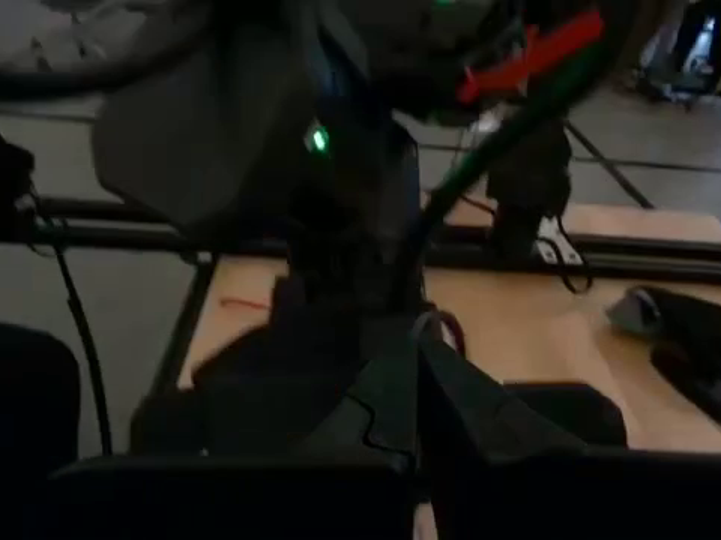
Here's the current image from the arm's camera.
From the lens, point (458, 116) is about 174 mm away.
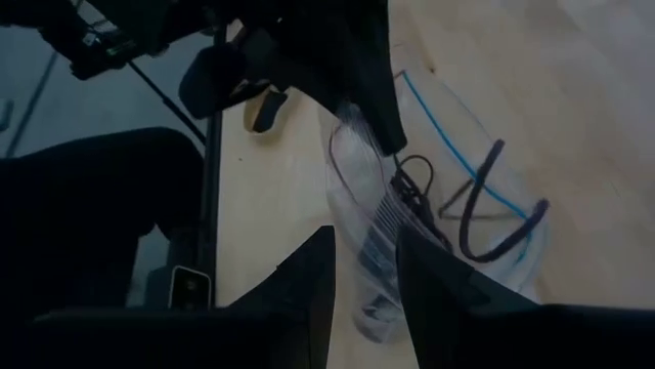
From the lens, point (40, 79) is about 2259 mm away.
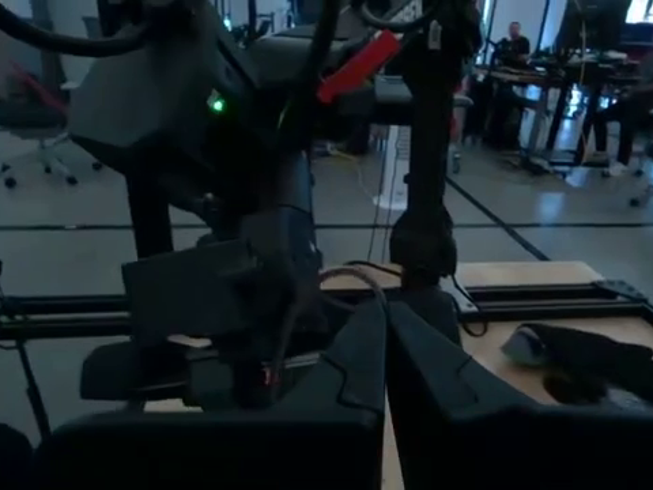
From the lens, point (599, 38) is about 3603 mm away.
